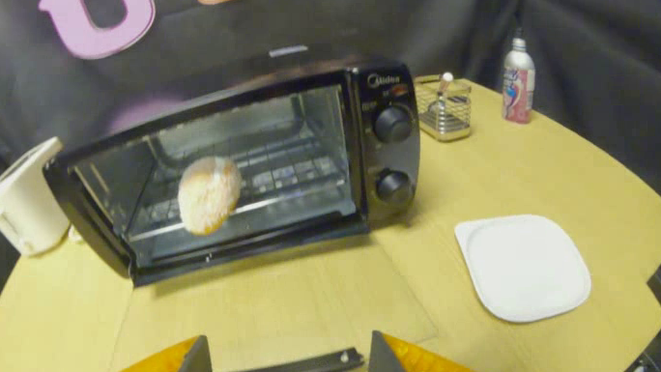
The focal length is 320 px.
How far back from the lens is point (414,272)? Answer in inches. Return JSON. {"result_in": 11.5}
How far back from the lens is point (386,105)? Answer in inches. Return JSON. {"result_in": 10.1}
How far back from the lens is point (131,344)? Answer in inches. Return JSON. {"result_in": 9.0}
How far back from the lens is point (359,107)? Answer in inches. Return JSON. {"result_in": 10.0}
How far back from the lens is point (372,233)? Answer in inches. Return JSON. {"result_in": 13.8}
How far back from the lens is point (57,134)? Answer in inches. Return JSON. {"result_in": 23.1}
